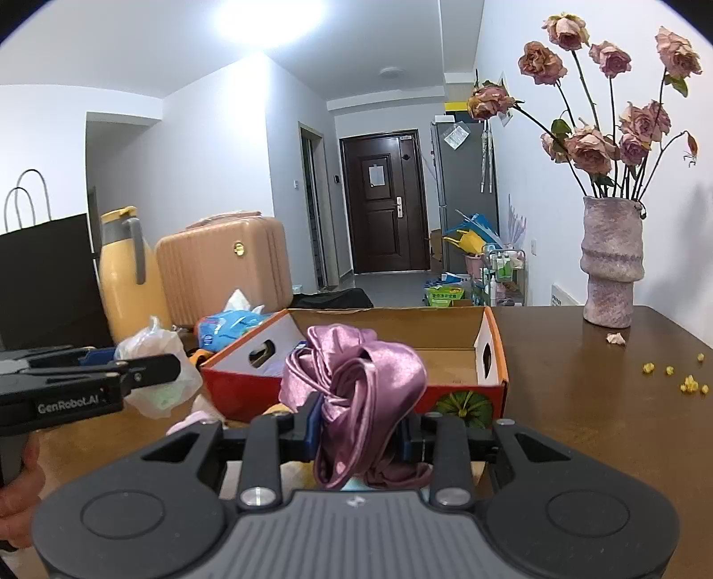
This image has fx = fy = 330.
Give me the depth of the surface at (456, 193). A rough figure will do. 2.8 m.
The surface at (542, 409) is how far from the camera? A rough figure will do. 0.3 m.
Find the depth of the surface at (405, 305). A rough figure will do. 3.3 m.
